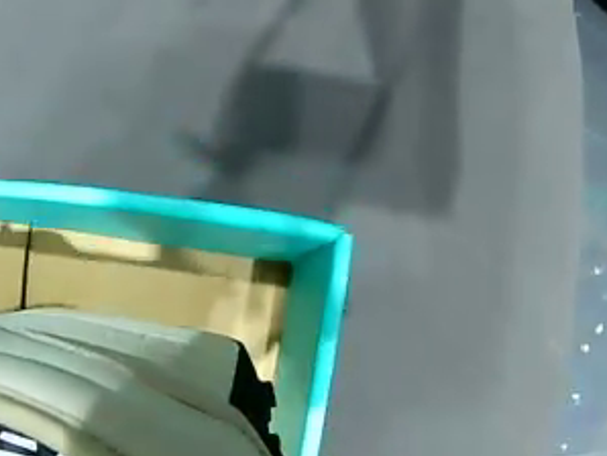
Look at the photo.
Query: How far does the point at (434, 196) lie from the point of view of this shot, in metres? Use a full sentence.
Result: Seen from the camera, the point at (434, 196) lies at a depth of 0.355 m.
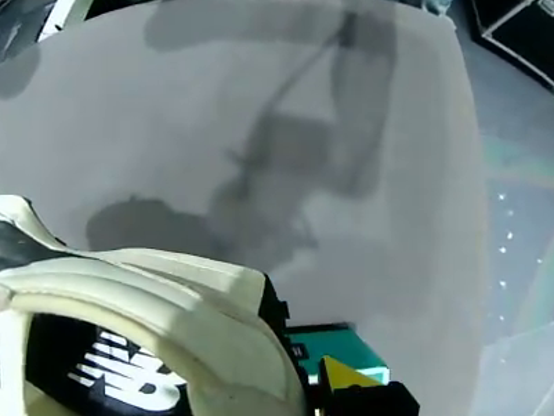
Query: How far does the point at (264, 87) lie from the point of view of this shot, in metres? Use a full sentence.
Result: Seen from the camera, the point at (264, 87) lies at a depth of 0.433 m.
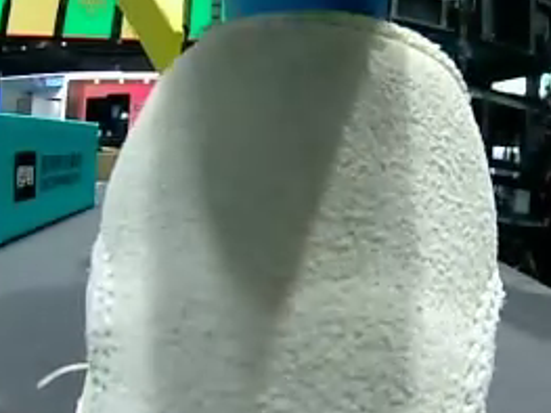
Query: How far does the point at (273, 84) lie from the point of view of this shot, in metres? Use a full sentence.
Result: Seen from the camera, the point at (273, 84) lies at a depth of 0.064 m.
